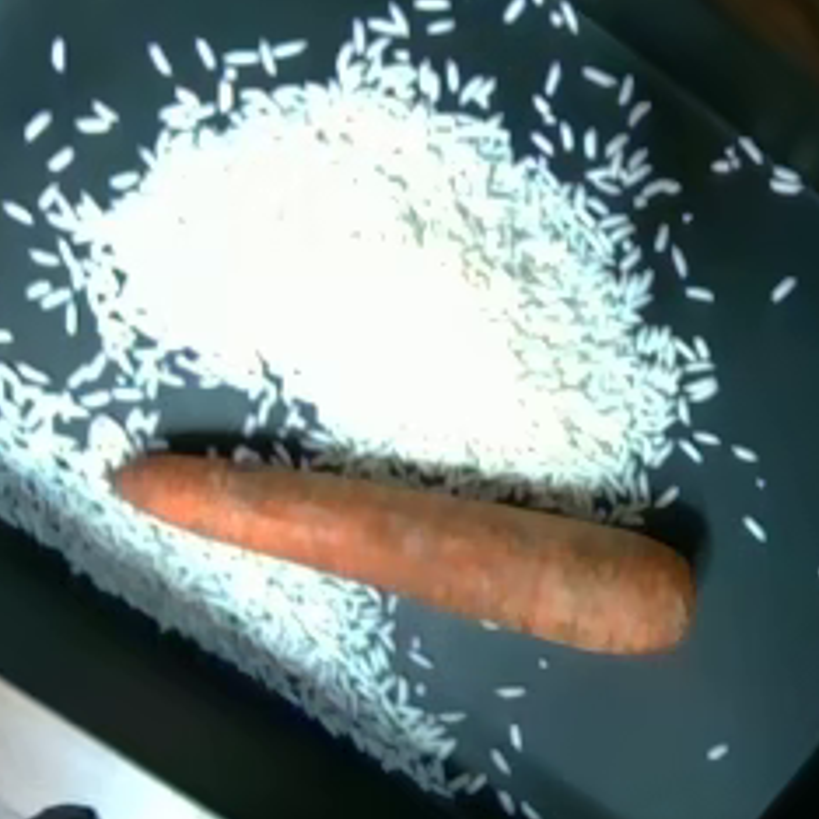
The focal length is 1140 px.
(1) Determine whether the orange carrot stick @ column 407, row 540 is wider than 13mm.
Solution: yes
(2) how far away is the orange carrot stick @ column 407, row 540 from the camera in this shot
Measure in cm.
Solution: 24.1cm
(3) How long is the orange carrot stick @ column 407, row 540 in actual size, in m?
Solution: 0.124m
